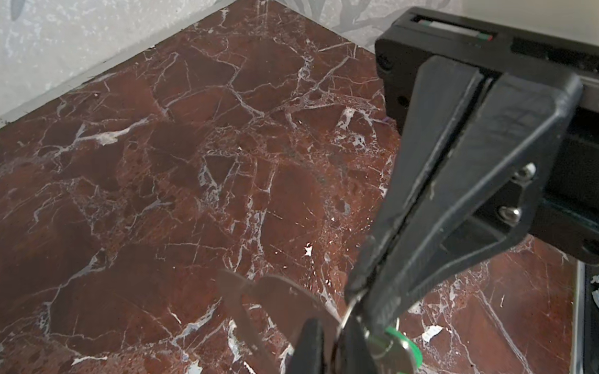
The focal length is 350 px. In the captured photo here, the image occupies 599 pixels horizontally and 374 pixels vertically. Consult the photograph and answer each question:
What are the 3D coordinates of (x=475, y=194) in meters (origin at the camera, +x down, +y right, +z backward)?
(0.002, 0.050, -0.095)

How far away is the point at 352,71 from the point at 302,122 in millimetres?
163

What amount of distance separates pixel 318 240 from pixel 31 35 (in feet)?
1.47

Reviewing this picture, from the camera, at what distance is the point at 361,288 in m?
0.10

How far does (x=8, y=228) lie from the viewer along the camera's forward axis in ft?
1.33

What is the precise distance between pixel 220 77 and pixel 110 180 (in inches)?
8.67

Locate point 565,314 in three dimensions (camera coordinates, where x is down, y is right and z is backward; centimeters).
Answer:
(14.4, 32.7, -42.5)

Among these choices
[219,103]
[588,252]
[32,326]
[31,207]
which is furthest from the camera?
[219,103]

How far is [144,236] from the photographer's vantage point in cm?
41.8

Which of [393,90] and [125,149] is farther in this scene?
[125,149]

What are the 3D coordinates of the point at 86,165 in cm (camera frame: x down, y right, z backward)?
(-2.9, -25.6, -45.6)

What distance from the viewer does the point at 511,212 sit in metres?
0.12

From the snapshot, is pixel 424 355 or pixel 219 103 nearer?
pixel 424 355

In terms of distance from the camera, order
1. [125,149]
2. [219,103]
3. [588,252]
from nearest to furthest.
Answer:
[588,252]
[125,149]
[219,103]

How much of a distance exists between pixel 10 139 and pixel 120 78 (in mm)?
150

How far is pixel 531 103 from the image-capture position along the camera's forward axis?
0.09m

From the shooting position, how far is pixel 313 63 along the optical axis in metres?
0.62

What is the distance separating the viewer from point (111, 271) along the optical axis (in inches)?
15.54

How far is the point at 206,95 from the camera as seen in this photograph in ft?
1.78

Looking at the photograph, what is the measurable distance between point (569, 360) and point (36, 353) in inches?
21.20

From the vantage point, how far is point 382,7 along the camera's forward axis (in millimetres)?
672

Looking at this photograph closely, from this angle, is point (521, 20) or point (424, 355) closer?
point (521, 20)

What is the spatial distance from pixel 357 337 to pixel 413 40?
9.5 cm
